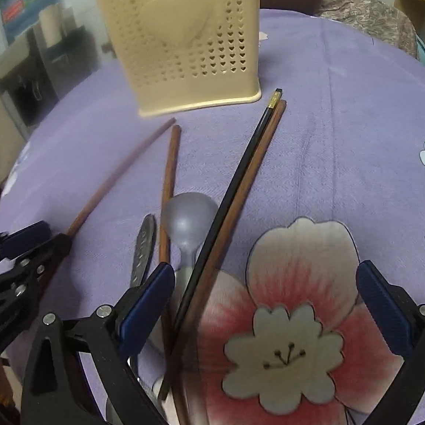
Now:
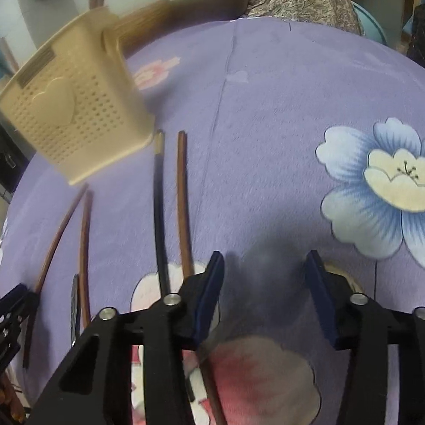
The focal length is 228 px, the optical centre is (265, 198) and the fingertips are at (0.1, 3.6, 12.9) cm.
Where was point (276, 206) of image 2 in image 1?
[398, 188]
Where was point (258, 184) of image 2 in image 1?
[381, 166]
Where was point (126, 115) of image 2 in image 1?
[251, 63]
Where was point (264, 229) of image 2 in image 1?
[392, 204]
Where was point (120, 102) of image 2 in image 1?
[252, 47]
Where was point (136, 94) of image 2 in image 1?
[256, 48]
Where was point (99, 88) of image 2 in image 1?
[239, 22]
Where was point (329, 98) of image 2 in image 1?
[419, 115]
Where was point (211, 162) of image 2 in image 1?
[336, 135]
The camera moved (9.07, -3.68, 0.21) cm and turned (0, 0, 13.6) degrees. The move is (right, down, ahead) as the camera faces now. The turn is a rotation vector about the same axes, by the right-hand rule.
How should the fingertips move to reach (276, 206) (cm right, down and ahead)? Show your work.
Match in image 1: (398, 188)
Lens distortion: too large to triangulate
Estimated depth ~ 15.1 cm
Right of the camera = (x - centre x) * depth / focal length = (276 - 265) * 15.1 / 228 = 0.7 cm
Down from the camera = (y - centre y) * depth / focal length = (206 - 198) * 15.1 / 228 = 0.5 cm
Offset = (right, down, depth) - fingertips = (0.7, 0.5, 15.1) - (0.1, 3.6, 12.9) = (0.6, -3.1, 2.2) cm
Between the fingers? no
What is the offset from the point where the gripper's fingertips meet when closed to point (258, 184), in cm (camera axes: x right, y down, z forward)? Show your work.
Match in image 1: (381, 166)
Lens distortion: too large to triangulate
Estimated depth ~ 16.3 cm
Right of the camera = (x - centre x) * depth / focal length = (258 - 265) * 16.3 / 228 = -0.5 cm
Down from the camera = (y - centre y) * depth / focal length = (184 - 198) * 16.3 / 228 = -1.0 cm
Offset = (right, down, depth) - fingertips = (-0.5, -1.0, 16.3) - (0.1, 3.6, 12.9) = (-0.6, -4.6, 3.4) cm
Between the fingers? no
